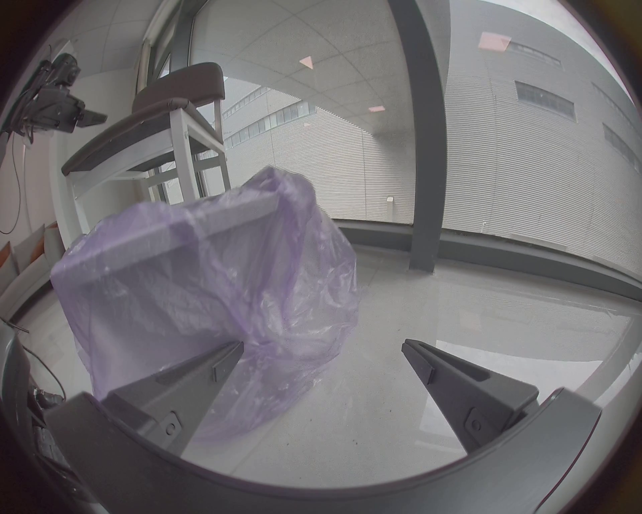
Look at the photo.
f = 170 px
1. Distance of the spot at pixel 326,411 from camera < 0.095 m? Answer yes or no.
no
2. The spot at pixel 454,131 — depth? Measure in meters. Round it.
Around 0.32 m.
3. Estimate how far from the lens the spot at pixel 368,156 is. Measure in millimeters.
Depth: 482 mm.
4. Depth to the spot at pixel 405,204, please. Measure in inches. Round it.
Close to 19 in.
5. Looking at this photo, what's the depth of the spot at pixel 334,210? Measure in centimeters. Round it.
The spot at pixel 334,210 sits about 63 cm away.
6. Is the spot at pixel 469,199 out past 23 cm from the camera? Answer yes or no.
yes
